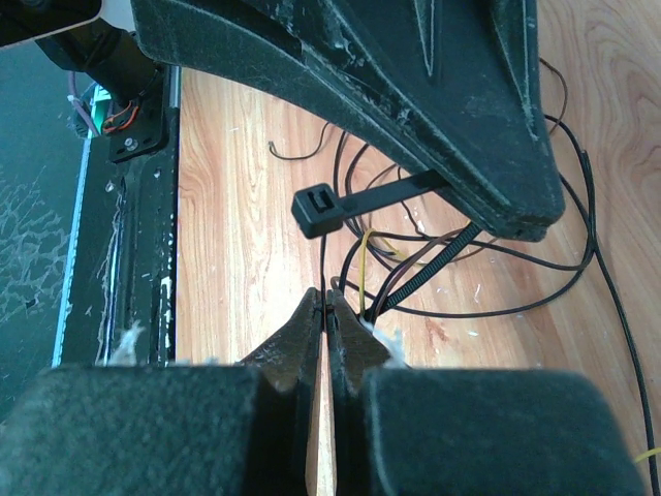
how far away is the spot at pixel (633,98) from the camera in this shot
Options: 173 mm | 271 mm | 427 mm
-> 271 mm
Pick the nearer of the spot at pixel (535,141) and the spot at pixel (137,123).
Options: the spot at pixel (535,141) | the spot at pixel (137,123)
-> the spot at pixel (535,141)
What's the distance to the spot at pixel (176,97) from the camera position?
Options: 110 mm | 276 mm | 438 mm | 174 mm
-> 438 mm
